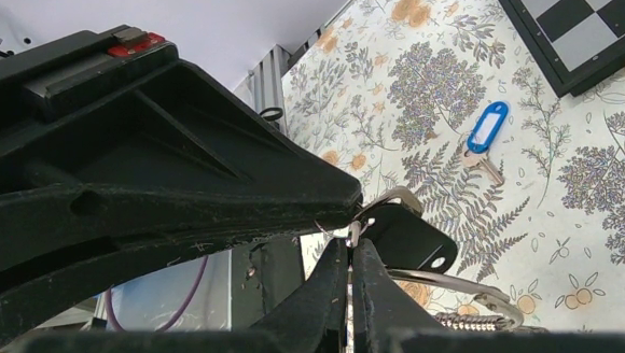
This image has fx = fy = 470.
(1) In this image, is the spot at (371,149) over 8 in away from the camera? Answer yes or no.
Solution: Yes
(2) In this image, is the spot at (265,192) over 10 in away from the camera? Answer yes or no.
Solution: No
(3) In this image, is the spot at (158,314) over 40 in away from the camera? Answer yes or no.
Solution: No
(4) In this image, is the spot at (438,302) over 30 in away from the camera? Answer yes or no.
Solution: No
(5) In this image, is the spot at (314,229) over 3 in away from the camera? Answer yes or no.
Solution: Yes
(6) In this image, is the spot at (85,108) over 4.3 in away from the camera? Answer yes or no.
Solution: Yes
